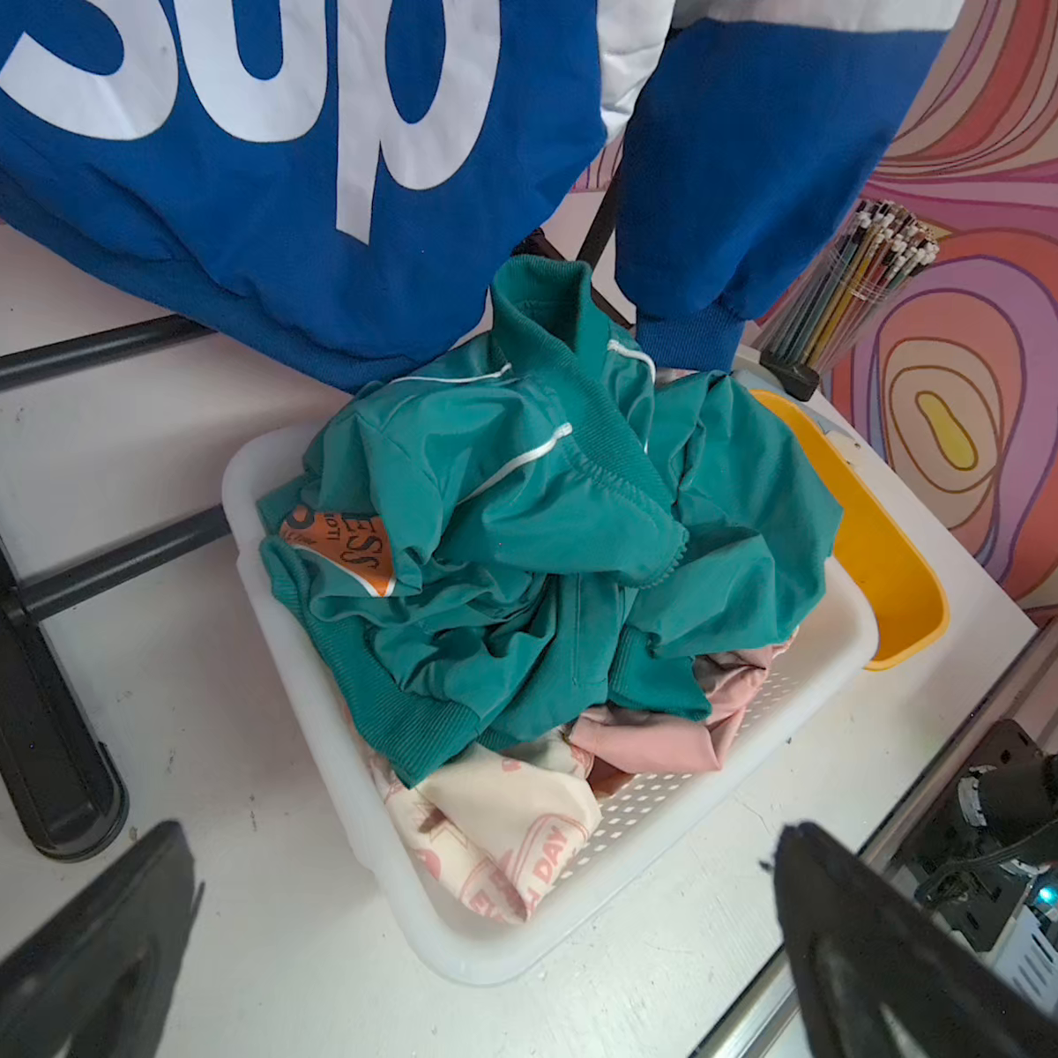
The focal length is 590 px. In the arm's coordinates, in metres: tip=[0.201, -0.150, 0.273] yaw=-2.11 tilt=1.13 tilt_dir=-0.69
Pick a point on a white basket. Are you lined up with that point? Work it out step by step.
White basket: at (482, 953)
Where the gripper would land if it went straight down: (315, 945)
Offset right in the picture ≈ 0.052 m
Offset up in the picture ≈ -0.006 m
Picture right, in the arm's axes = (cos(yaw), sin(yaw)) = (cos(-2.11), sin(-2.11)) = (-0.513, -0.858)
Picture up, in the arm's axes = (-sin(yaw), cos(yaw)) = (0.858, -0.513)
Move = offset right · picture right + offset up · picture up = 0.052 · (-0.513, -0.858) + (-0.006) · (0.858, -0.513) = (-0.032, -0.042) m
Target = tip + move = (0.201, -0.150) + (-0.032, -0.042) = (0.169, -0.192) m
Length of the move = √((-0.032)² + (-0.042)²) = 0.053 m
Lined up (within 0.02 m)? 0.053 ≥ 0.02, so no
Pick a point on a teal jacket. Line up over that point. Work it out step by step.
Teal jacket: at (547, 526)
Where the gripper would land if it went straight down: (315, 945)
Offset right in the picture ≈ 0.060 m
Offset up in the picture ≈ 0.134 m
Picture right, in the arm's axes = (cos(yaw), sin(yaw)) = (cos(-2.11), sin(-2.11)) = (-0.513, -0.858)
Picture up, in the arm's axes = (-sin(yaw), cos(yaw)) = (0.858, -0.513)
Move = offset right · picture right + offset up · picture up = 0.060 · (-0.513, -0.858) + 0.134 · (0.858, -0.513) = (0.084, -0.120) m
Target = tip + move = (0.201, -0.150) + (0.084, -0.120) = (0.285, -0.270) m
Length of the move = √(0.084² + (-0.120)²) = 0.146 m
Lined up already (within 0.02 m)? 0.146 ≥ 0.02, so no
